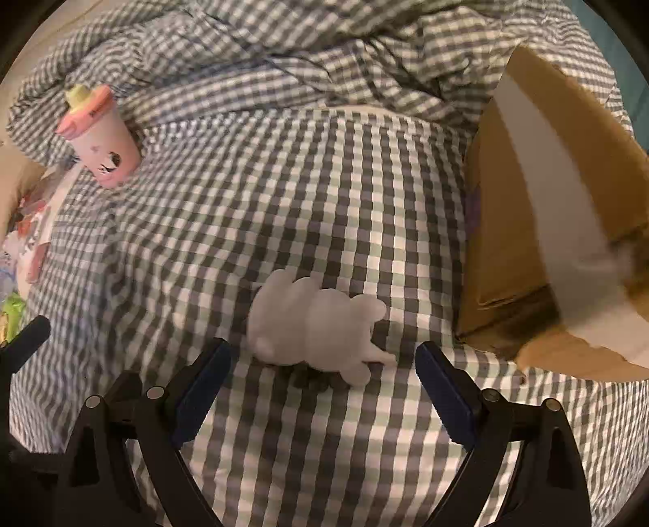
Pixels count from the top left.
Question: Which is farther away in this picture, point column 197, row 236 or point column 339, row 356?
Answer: Point column 197, row 236

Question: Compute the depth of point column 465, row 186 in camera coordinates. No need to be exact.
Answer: Around 211 millimetres

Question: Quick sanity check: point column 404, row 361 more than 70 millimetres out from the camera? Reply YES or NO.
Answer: YES

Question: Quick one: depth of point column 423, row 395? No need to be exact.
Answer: Around 136 millimetres

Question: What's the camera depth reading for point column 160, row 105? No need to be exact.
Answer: Around 245 millimetres

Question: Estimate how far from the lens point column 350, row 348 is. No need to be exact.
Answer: Around 122 millimetres

